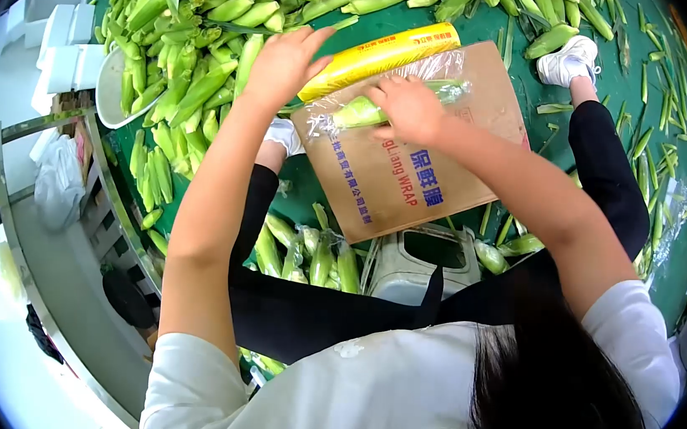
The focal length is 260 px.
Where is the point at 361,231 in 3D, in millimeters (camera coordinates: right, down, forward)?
(37, 36, 535)

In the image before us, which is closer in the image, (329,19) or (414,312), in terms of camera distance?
(414,312)

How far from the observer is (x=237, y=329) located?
0.351 meters

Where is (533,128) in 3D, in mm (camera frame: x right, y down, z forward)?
(534, -236, 540)

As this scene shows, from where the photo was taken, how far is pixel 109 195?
0.775 meters

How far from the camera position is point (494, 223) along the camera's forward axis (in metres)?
0.647

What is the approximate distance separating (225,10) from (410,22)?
18.53 inches

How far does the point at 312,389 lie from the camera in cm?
17.7

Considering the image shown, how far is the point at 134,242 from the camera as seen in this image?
85.0 cm

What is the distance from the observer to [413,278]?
1.515ft

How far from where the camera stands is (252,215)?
50.2 centimetres

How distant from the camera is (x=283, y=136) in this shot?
595mm

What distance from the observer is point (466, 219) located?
25.82 inches

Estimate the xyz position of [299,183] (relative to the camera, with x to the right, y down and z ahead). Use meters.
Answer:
(-0.129, -0.090, 0.739)

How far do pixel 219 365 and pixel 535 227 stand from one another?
1.150 ft

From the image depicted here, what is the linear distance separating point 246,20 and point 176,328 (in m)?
0.637

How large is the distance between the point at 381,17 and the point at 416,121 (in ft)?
1.414

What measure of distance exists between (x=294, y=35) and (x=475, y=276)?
55.7cm

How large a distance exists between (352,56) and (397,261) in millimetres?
463
